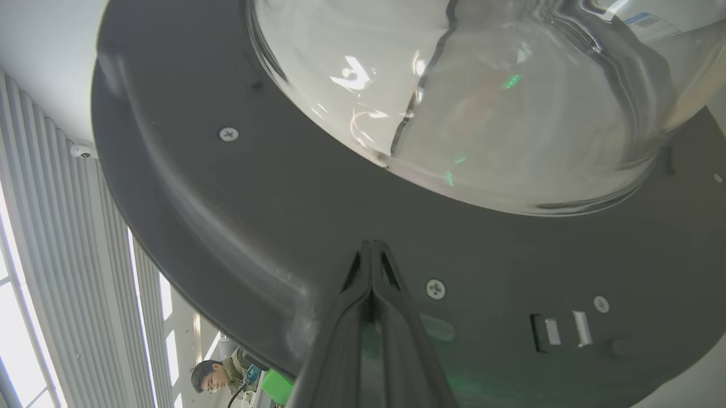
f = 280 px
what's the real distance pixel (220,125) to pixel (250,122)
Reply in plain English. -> The Euclidean distance from pixel (220,125) to pixel (250,122) measures 13 mm.
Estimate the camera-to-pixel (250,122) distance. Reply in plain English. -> In this image, the depth of pixel (250,122) is roughly 133 mm.
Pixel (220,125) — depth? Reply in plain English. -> Measured from the camera, pixel (220,125) is 128 mm away.
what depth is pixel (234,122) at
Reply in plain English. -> The camera is separated from pixel (234,122) by 130 mm.
